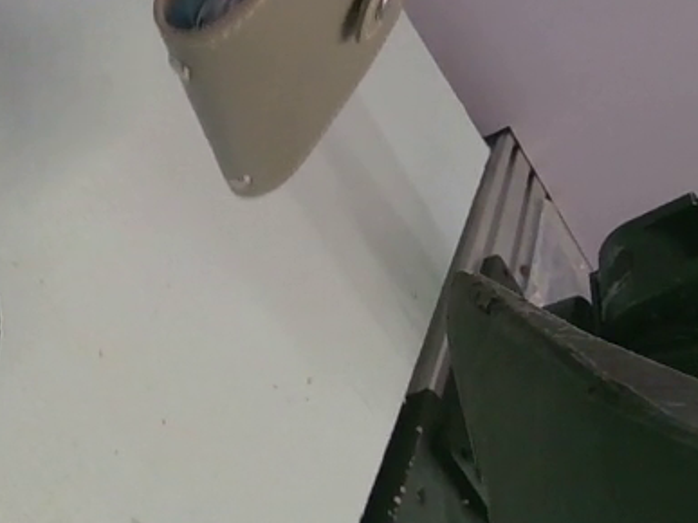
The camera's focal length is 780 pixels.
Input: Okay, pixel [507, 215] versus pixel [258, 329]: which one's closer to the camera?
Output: Pixel [258, 329].
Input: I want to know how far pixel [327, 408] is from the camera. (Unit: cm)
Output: 35cm.
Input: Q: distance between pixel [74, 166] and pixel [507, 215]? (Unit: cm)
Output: 43cm.
